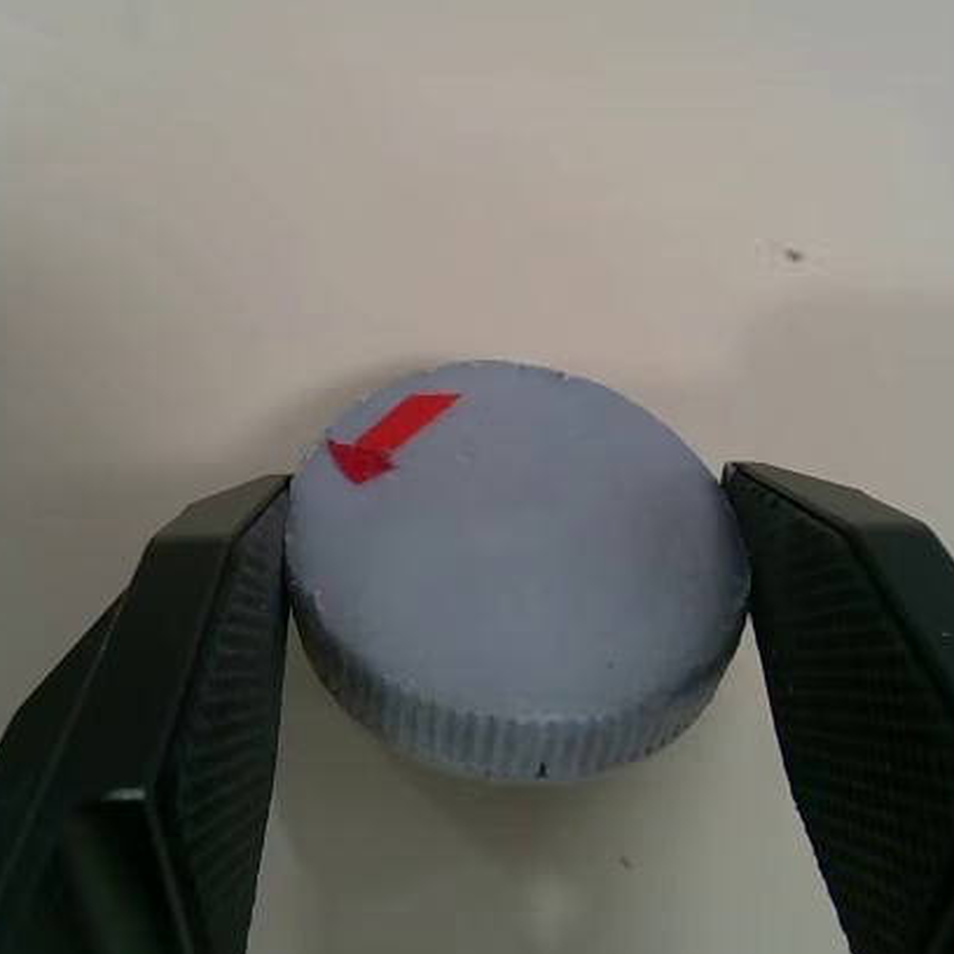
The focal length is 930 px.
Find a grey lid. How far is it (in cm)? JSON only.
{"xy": [520, 599], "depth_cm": 8.6}
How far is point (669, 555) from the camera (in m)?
0.091
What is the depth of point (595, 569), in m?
0.089
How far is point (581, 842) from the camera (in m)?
0.099
